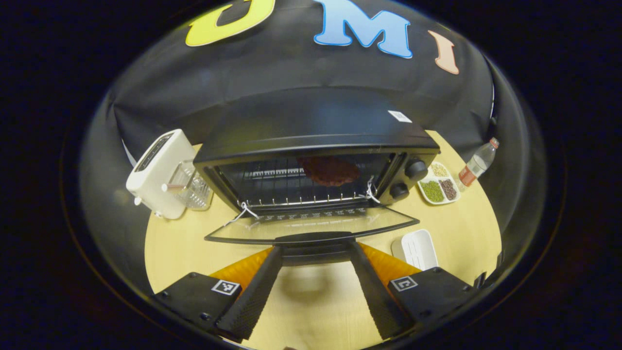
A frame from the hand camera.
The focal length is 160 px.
What's the range from the camera to the black electric oven @ (316, 126)? Answer: 162 mm
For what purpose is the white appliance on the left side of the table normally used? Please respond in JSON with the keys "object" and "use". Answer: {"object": "toaster", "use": "toasting slices of bread"}
How far does the camera sit from the surface at (360, 249)? Answer: 126 mm
camera to the surface at (246, 130) distance pls Answer: 167 mm
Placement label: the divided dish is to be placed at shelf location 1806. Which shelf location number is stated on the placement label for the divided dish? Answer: The stated shelf location number is 1806.
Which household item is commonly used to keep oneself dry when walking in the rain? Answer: An umbrella
the point @ (415, 248) or the surface at (384, 88) nearer to camera Answer: the point @ (415, 248)
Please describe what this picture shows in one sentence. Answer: A gripper faces a black countertop oven on a light wooden table, with a white toaster, a divided dish of small colourful items, a bottle and a white container nearby, and large colourful letters on the dark backdrop.
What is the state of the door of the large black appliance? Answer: Open
